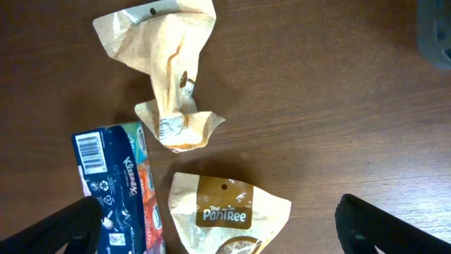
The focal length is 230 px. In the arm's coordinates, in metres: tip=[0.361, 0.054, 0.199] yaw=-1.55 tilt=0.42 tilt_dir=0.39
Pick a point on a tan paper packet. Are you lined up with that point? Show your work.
Tan paper packet: at (230, 217)
Spot straight below the gripper: (250, 142)
Gap right in the image ≈ -0.021 m
Gap up in the image ≈ -0.088 m
Image right, in the arm's axes = (cos(yaw), sin(yaw)) = (cos(-1.55), sin(-1.55)) = (0.021, -1.000)
Image up, in the arm's axes = (-sin(yaw), cos(yaw)) = (1.000, 0.021)
Move = gap right · image right + gap up · image up = -0.021 · (0.021, -1.000) + (-0.088) · (1.000, 0.021) = (-0.088, 0.019) m
Goal = tip + move = (0.361, 0.054) + (-0.088, 0.019) = (0.273, 0.073) m
Length of the move = √((-0.088)² + 0.019²) = 0.090 m
Lined up (within 0.02 m)? 0.090 ≥ 0.02, so no
